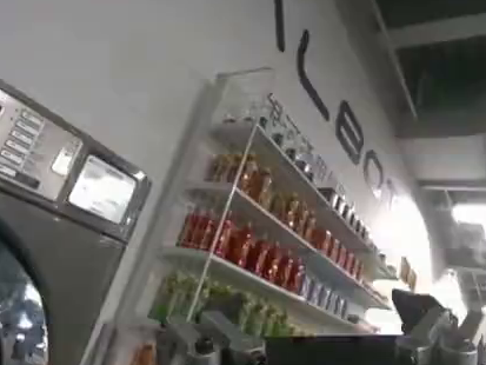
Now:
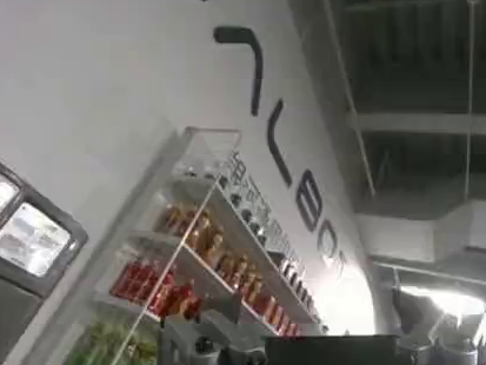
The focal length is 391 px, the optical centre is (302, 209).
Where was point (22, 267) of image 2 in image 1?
[101, 216]
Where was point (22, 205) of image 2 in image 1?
[89, 157]
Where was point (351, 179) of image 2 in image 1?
[390, 104]
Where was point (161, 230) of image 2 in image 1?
[212, 179]
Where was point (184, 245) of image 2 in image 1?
[236, 190]
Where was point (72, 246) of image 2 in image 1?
[139, 193]
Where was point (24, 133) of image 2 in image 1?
[69, 104]
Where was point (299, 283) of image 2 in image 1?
[351, 215]
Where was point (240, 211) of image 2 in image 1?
[284, 150]
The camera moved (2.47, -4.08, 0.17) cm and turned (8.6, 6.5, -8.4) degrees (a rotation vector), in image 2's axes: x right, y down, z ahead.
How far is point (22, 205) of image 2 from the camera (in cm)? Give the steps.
Match in image 1: (89, 157)
Lens distortion: small
With the camera's turn undone = (89, 157) rotated by (-8.6, -6.5, 8.4) degrees = (38, 179)
Shift in y = 179 - 205 = -26 px
Pixels from centre = 179 - 209 = -30 px
Depth = (focal length · move down - pixels from centre · move ahead) / shift = (391 · (-4.08) - (-30) · 0.17) / (-26) = (-1595.28 - (-5.1)) / (-26) = -1590.18 / (-26) = 61.2 cm
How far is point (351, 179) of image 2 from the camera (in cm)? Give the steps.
Match in image 1: (390, 104)
Lens distortion: small
With the camera's turn undone = (390, 104) rotated by (-8.6, -6.5, 8.4) degrees = (352, 176)
Shift in y = 176 - 179 = -3 px, too small to triangulate
Depth ≈ 505.5 cm
